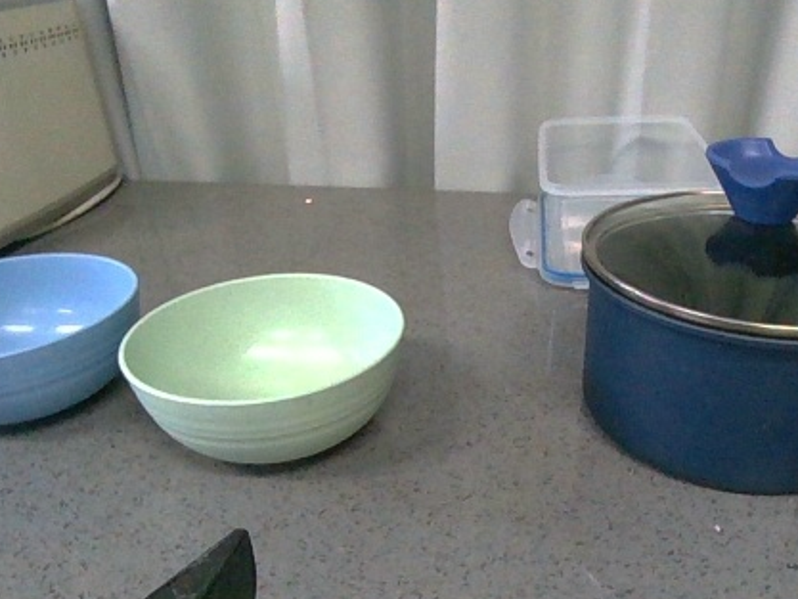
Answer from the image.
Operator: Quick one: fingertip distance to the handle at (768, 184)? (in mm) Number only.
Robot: 272
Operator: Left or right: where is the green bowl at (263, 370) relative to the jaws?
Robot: left
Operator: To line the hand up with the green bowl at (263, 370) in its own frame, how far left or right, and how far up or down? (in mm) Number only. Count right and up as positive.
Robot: -134, -135
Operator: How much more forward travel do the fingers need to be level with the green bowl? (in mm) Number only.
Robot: 289
